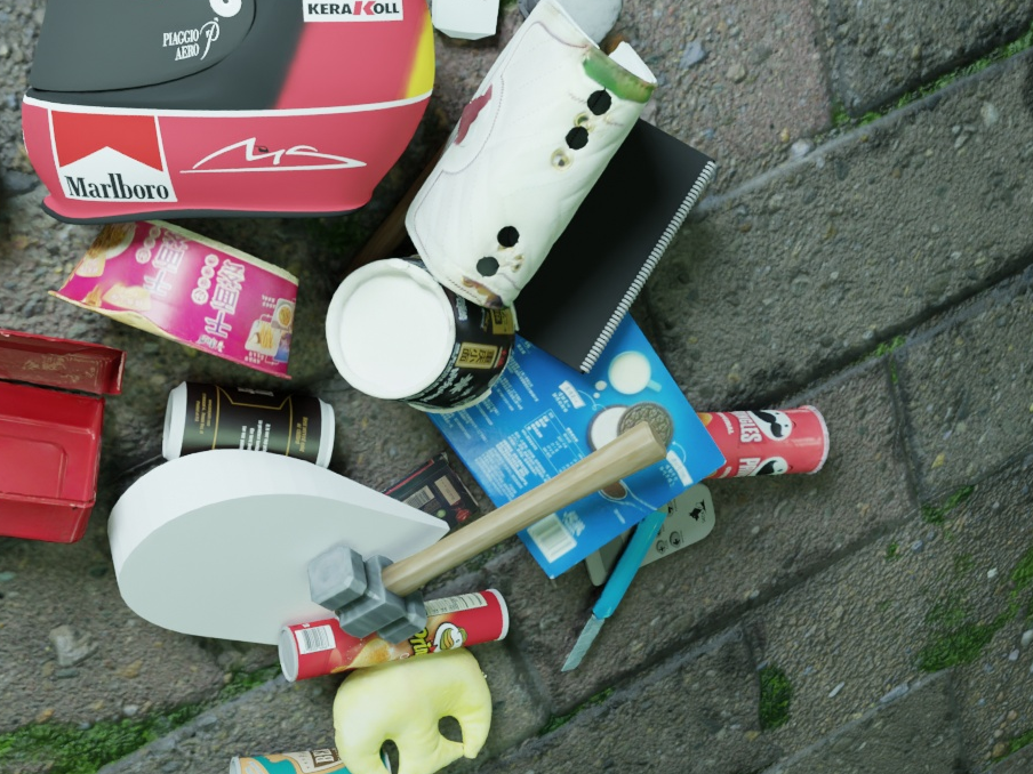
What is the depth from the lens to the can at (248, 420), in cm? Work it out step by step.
Opposite edges: (165, 419), (334, 428)
Real span parallel to the image plane ≈ 14.2 cm
Apparent span = √((334 − 165)² + (428 − 419)²) = 169 px
Focal length ≈ 1050 px
Depth = focal length × real span / apparent span = 1050 × 14.2 / 169 = 88.2 cm
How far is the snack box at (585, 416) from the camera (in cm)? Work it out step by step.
Opposite edges: (484, 492), (668, 369)
Real span parallel to the image plane ≈ 19.9 cm
Apparent span = √((668 − 484)² + (492 − 369)²) = 221 px
Depth = focal length × real span / apparent span = 1050 × 19.9 / 221 = 94.5 cm
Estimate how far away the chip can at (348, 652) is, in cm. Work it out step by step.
Opposite edges: (278, 655), (508, 609)
Real span parallel to the image plane ≈ 22.4 cm
Apparent span = √((508 − 278)² + (655 − 609)²) = 235 px
Depth = focal length × real span / apparent span = 1050 × 22.4 / 235 = 100.1 cm
